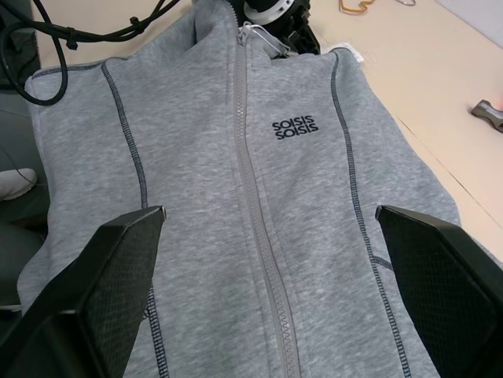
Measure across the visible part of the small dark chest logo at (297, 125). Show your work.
Physical span: about 4.0 cm
Edge pixels: (275, 131), (314, 122)
Span in pixels = sqrt((314 - 275)^2 + (131 - 122)^2) = 40 px
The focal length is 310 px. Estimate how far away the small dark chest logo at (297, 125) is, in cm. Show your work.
Distance from the camera = focal length * physical span / span in pixels = 310 * 4.0 / 40 = 31.0 cm
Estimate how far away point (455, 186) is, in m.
0.337
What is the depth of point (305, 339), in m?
0.194
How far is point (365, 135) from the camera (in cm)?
29.4
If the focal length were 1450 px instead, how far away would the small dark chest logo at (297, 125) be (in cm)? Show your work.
Distance from the camera = focal length * physical span / span in pixels = 1450 * 4.0 / 40 = 145.0 cm
